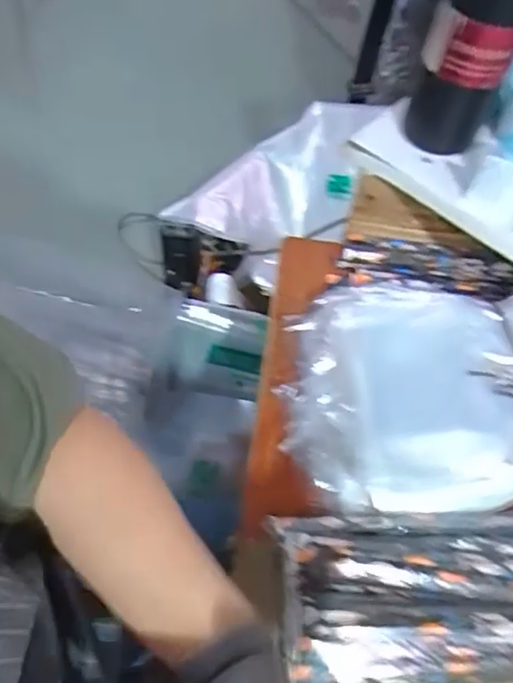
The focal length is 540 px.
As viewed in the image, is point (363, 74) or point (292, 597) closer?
point (292, 597)

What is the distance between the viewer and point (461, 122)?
58.0 centimetres

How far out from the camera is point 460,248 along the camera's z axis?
0.664m

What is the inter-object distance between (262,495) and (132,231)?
100.7 cm

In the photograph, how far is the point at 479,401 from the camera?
1.628 feet

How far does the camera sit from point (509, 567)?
0.434 m

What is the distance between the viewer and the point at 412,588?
16.39 inches

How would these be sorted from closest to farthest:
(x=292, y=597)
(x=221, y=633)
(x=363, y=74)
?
(x=221, y=633) → (x=292, y=597) → (x=363, y=74)

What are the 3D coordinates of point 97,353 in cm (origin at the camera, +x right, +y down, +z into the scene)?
(-24.3, 2.5, 81.1)

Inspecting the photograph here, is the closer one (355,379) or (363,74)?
(355,379)

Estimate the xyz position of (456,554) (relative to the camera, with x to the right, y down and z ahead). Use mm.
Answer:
(167, 182, 437)

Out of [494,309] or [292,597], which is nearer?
[292,597]

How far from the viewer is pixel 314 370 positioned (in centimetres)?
55.4

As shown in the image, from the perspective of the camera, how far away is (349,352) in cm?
52.4

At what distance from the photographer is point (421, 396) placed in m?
0.503

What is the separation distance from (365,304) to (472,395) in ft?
0.437

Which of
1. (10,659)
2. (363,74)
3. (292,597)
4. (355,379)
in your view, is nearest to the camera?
(10,659)

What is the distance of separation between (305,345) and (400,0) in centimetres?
131.9

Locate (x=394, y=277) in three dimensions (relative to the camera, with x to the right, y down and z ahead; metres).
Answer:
(0.155, -0.066, 0.629)

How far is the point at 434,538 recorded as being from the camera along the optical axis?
0.448 m

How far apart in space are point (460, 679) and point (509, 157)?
457 millimetres

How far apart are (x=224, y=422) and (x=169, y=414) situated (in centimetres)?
11.9

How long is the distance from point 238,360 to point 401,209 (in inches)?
14.18
